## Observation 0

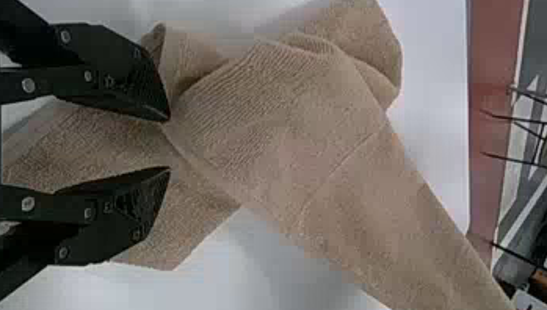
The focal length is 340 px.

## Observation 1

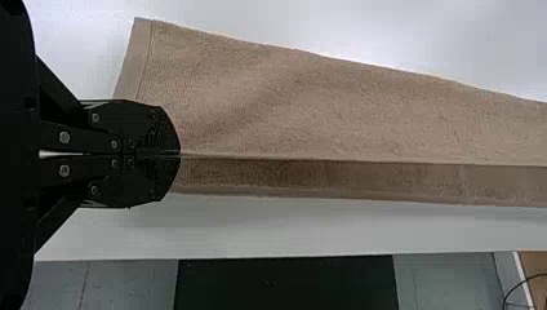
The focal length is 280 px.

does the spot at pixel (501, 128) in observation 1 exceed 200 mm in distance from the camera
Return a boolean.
True
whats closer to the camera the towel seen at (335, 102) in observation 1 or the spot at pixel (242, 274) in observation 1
The towel seen at (335, 102) in observation 1
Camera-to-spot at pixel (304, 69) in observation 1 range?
320 mm
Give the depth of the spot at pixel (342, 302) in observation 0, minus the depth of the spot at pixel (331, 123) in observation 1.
177 mm
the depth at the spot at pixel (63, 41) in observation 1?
251 mm
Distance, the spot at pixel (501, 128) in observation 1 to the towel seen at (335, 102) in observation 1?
266 mm
